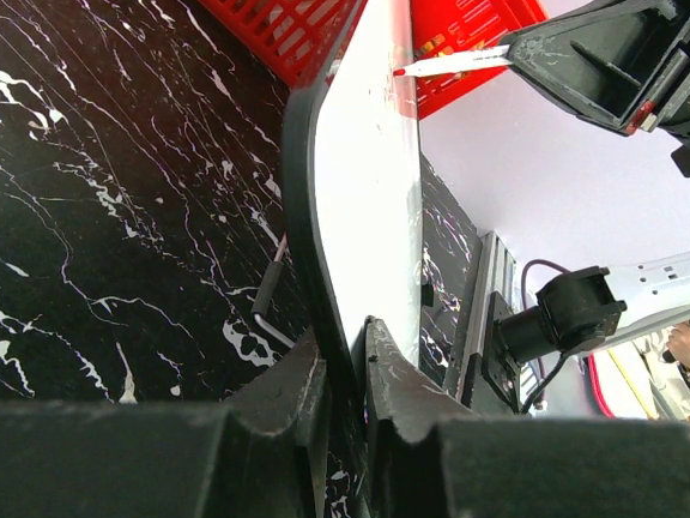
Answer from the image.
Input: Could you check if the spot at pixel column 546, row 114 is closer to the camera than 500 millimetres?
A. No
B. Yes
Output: A. No
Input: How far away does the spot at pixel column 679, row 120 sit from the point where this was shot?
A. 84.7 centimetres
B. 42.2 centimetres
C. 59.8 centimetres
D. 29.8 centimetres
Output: D. 29.8 centimetres
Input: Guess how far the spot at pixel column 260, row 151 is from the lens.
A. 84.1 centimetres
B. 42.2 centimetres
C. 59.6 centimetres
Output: B. 42.2 centimetres
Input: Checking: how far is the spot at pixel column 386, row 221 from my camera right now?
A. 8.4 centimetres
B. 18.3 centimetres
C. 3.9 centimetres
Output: B. 18.3 centimetres
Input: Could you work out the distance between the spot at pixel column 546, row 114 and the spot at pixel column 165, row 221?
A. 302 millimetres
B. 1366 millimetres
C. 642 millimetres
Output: C. 642 millimetres
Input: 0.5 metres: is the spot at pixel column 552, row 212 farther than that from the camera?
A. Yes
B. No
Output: A. Yes
